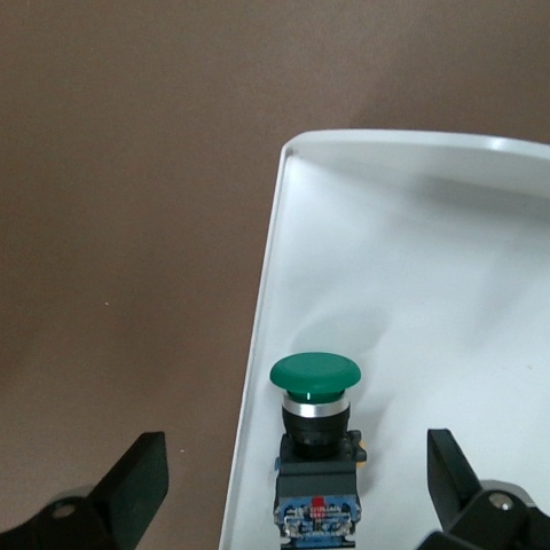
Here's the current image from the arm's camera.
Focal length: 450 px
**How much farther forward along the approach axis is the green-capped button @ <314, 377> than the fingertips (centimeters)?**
1.5

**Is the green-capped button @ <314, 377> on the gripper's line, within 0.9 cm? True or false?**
false

